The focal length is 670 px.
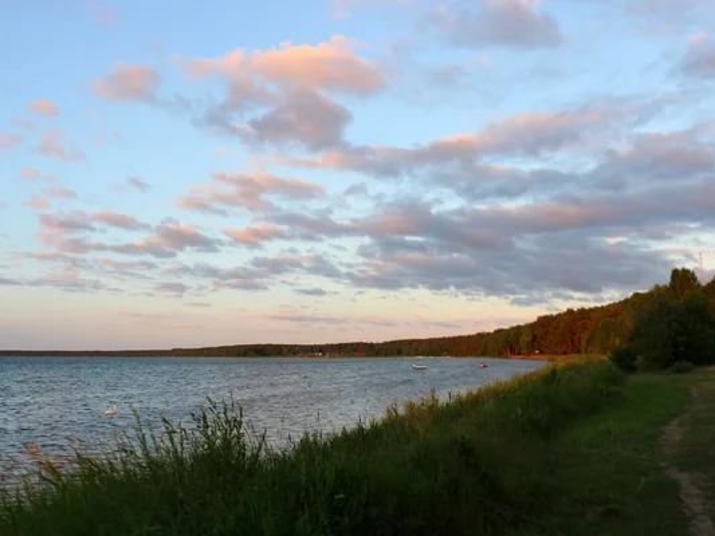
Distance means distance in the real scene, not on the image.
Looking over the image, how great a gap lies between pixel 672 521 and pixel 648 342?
4039 centimetres

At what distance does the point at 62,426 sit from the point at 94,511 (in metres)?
23.2

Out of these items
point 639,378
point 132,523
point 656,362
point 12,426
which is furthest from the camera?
point 656,362

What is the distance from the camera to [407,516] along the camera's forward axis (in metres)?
7.22

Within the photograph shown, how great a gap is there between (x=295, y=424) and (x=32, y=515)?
61.9ft

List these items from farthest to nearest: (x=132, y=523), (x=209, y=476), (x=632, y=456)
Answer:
(x=632, y=456), (x=209, y=476), (x=132, y=523)

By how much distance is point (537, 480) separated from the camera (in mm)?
10030

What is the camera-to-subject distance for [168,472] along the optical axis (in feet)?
23.1

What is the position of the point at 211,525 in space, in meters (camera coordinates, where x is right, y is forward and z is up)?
(-1.24, 5.66, -2.19)

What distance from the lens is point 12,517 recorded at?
6048 mm

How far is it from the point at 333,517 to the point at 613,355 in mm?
43362

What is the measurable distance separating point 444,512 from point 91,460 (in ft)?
13.2

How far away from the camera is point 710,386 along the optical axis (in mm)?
27736

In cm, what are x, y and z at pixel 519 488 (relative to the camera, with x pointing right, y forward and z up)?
(232, 954, -315)

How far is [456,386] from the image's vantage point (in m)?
47.3

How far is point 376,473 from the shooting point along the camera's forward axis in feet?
24.7

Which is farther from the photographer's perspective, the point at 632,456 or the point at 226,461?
the point at 632,456

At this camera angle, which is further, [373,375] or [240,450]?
[373,375]

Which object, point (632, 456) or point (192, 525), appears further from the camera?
point (632, 456)

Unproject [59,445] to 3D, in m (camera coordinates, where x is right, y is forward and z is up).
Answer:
(-9.33, 20.98, -5.58)

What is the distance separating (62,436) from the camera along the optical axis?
23.4m

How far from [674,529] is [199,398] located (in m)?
33.5

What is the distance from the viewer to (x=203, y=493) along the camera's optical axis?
6.41 meters
